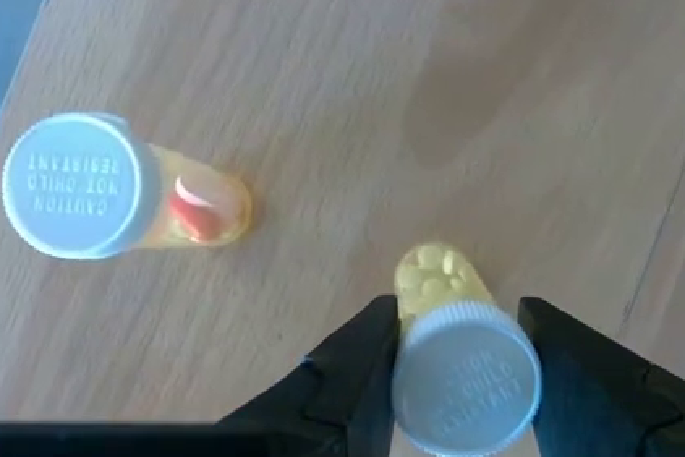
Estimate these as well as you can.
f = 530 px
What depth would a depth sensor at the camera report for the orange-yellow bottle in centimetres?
9.1
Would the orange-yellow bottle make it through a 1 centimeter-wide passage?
no
